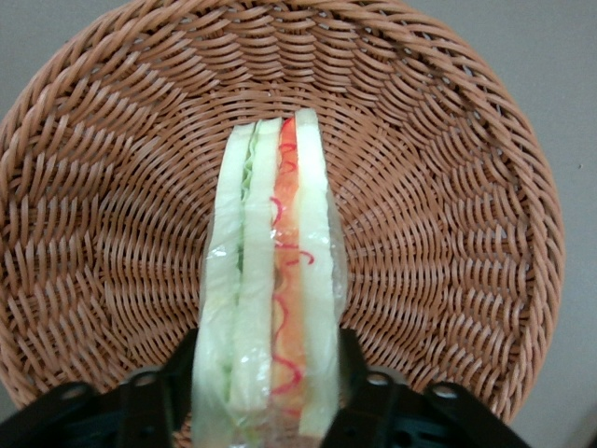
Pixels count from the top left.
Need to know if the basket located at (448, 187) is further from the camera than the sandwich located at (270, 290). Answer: Yes
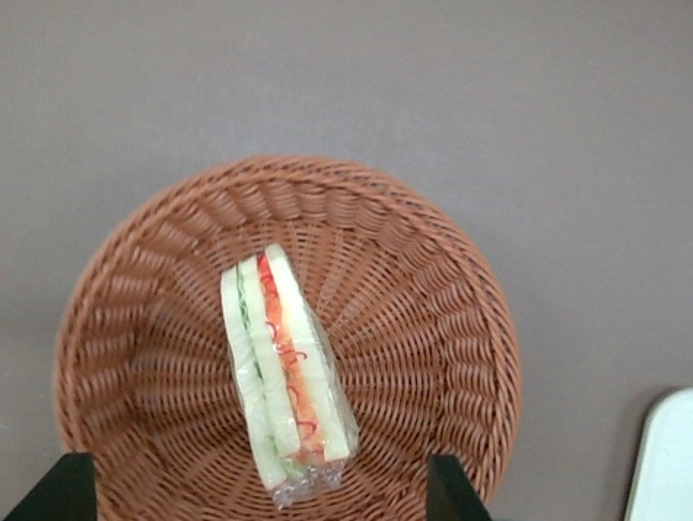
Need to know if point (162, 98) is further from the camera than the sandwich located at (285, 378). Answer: Yes
